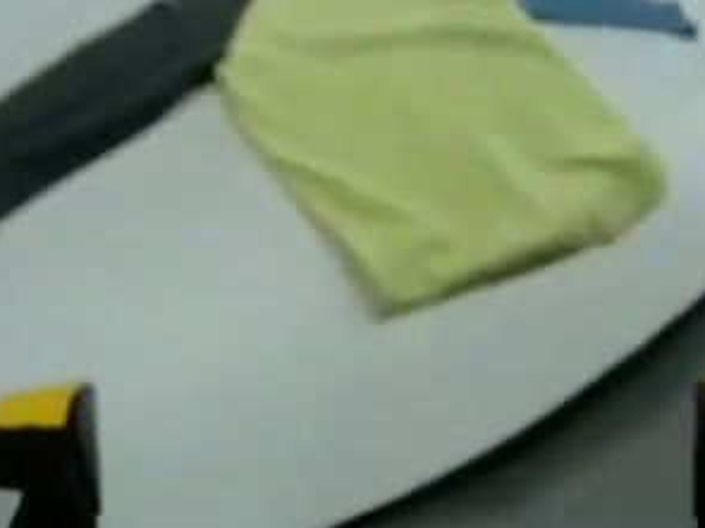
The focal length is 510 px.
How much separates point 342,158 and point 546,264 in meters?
0.15

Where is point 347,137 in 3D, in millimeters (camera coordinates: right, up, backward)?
(-4, 83, -329)

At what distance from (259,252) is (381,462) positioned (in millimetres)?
131

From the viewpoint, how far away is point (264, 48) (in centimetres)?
36.1

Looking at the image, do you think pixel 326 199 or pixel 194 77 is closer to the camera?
pixel 326 199

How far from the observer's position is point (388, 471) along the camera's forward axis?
235mm

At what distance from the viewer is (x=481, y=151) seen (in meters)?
0.34

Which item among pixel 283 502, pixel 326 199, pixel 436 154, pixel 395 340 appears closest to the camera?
pixel 283 502

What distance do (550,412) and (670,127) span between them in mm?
316

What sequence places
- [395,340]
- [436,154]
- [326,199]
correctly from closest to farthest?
[395,340], [326,199], [436,154]

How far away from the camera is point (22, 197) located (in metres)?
0.27

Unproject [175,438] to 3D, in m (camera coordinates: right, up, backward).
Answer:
(-0.085, -0.086, -0.226)

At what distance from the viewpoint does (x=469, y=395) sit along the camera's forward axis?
259 millimetres

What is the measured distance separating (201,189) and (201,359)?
0.11 meters

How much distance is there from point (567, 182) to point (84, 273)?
320 millimetres

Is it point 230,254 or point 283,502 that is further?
point 230,254

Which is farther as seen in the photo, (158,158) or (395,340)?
(158,158)

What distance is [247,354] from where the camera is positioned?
254mm

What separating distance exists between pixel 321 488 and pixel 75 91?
1.011ft

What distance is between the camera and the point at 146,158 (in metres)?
0.30

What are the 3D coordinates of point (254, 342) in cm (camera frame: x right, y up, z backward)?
(-5.0, -4.1, -25.8)

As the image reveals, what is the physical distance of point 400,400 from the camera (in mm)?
254

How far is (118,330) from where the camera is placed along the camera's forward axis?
9.74 inches
